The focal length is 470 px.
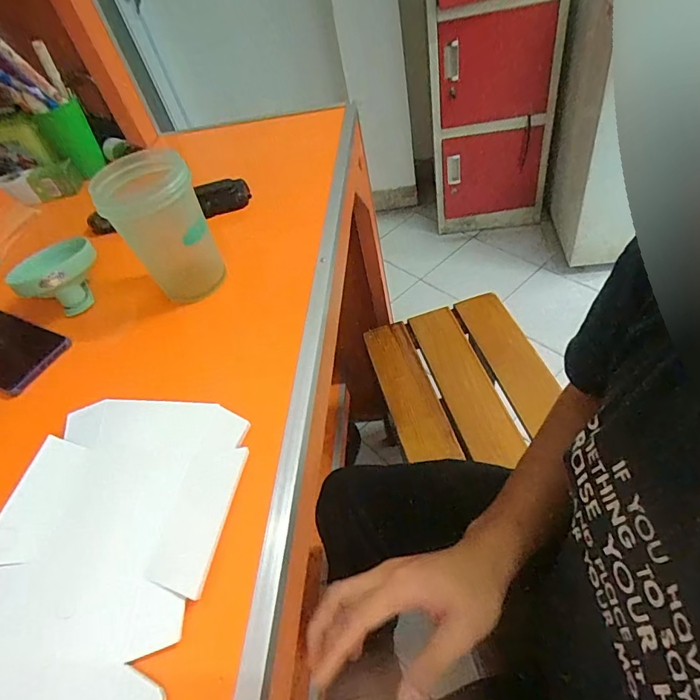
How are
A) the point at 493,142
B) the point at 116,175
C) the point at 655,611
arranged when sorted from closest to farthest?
the point at 655,611
the point at 116,175
the point at 493,142

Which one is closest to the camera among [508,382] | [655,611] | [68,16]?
[655,611]

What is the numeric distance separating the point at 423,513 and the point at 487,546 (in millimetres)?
371

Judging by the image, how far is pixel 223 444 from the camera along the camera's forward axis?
14.74 inches

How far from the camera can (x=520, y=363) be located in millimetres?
1059

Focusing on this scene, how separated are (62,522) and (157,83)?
8.213 feet

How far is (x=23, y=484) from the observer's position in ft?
1.234

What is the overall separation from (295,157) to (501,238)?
1.046m

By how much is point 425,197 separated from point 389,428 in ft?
3.577

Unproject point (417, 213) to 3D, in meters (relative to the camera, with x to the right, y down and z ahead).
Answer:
(0.288, -0.585, 2.035)

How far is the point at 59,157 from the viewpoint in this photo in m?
0.786

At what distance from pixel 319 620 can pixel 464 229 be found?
1727 millimetres

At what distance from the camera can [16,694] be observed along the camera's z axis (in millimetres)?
288

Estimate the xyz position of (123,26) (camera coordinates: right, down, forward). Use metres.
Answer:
(-0.984, -1.407, 2.064)

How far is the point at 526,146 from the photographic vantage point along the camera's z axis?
157.7cm

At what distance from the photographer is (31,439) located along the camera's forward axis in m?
0.704

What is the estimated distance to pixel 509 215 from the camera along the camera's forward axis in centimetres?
179.6

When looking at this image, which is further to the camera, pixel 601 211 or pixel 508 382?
pixel 601 211

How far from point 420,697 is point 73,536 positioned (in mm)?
261

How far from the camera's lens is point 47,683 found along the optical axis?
0.288 meters

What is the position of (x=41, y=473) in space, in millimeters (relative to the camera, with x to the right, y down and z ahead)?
(-248, 100, 382)

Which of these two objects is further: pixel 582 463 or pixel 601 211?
pixel 601 211

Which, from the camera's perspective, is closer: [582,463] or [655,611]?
[655,611]
